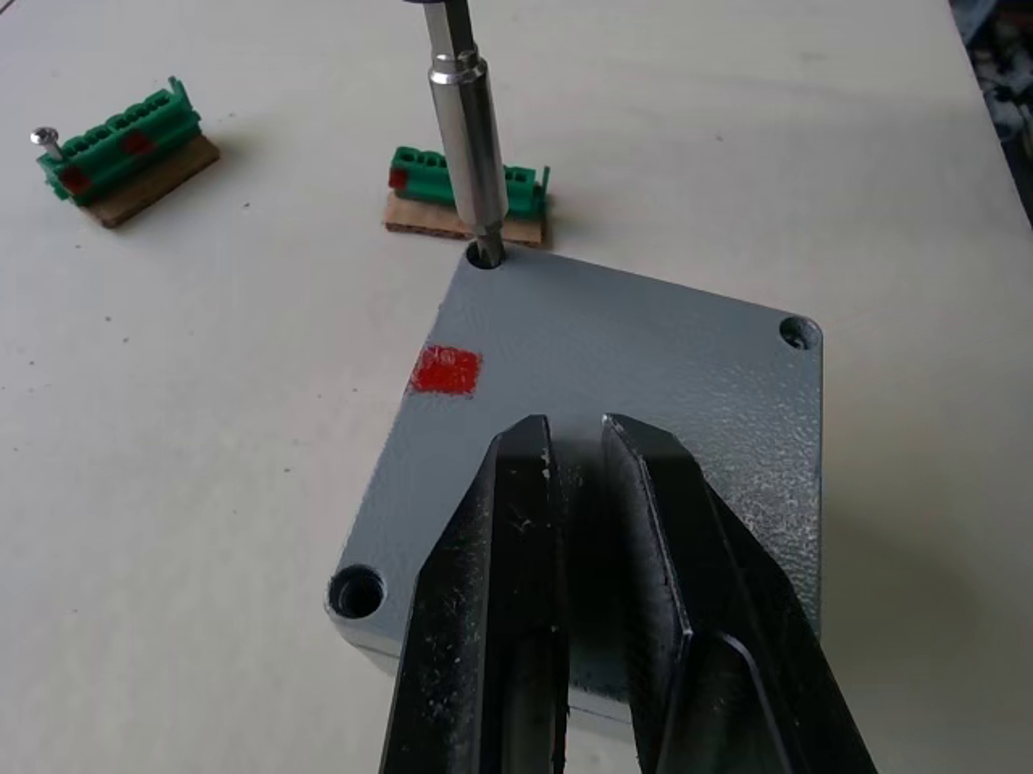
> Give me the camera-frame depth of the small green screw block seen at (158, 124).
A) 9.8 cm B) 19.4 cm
B) 19.4 cm
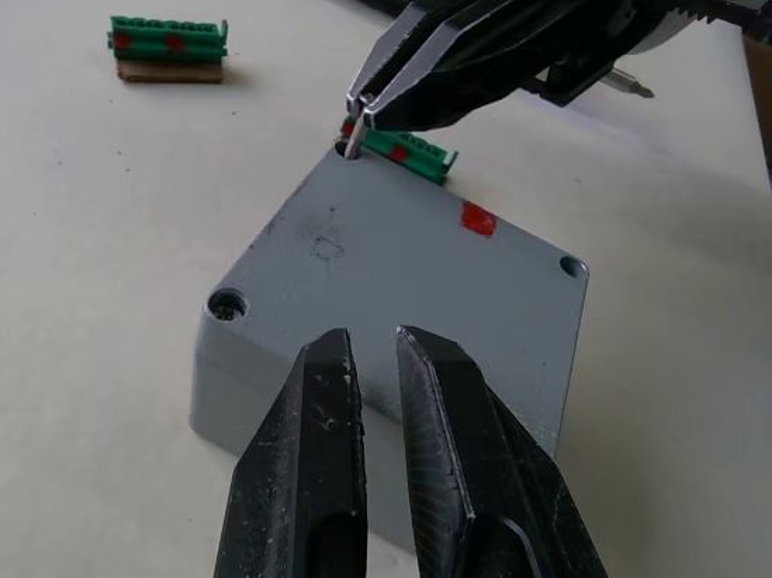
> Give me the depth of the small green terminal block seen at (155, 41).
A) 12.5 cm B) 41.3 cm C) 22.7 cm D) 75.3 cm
C) 22.7 cm
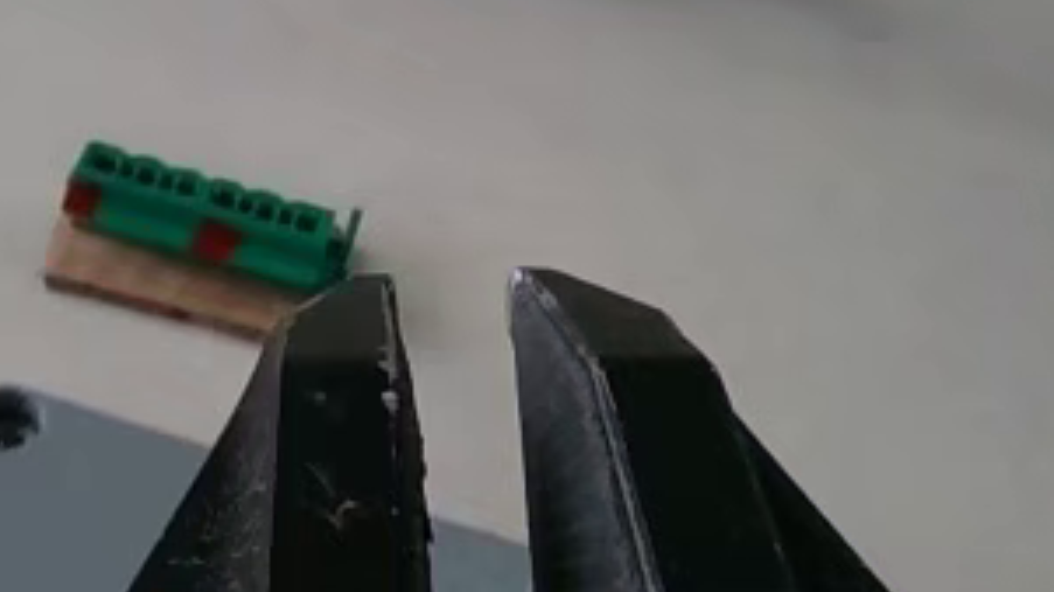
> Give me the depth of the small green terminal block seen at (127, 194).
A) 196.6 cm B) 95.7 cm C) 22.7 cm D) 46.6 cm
C) 22.7 cm
